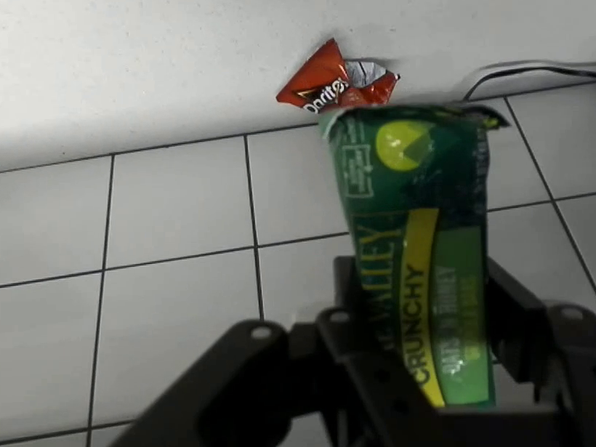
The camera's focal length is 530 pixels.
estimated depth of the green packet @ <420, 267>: 14 cm
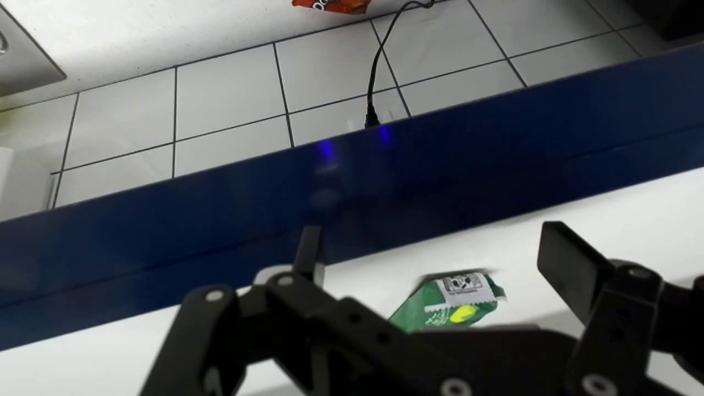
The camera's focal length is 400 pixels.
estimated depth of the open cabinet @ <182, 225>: 20 cm
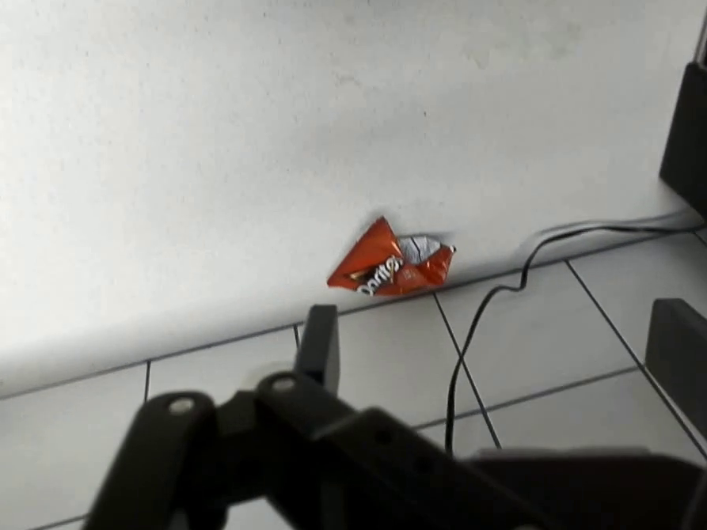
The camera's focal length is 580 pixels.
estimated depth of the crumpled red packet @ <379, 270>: 70 cm
